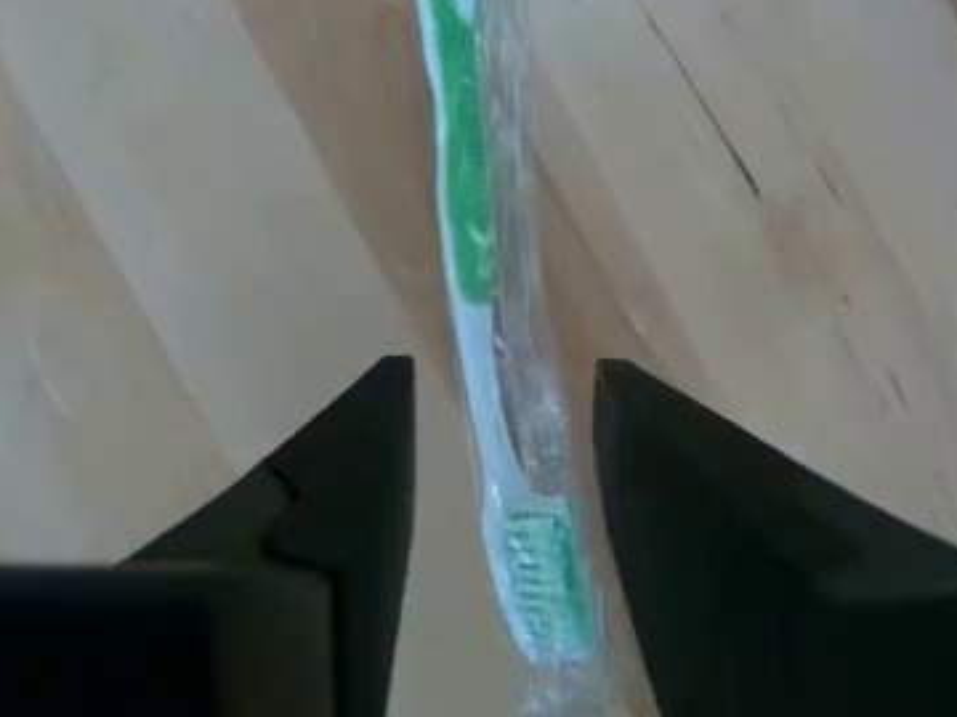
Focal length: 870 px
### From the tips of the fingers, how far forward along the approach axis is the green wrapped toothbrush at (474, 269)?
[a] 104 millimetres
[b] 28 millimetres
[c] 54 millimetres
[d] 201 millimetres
c

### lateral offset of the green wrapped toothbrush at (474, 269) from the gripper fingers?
Left by 1 millimetre.

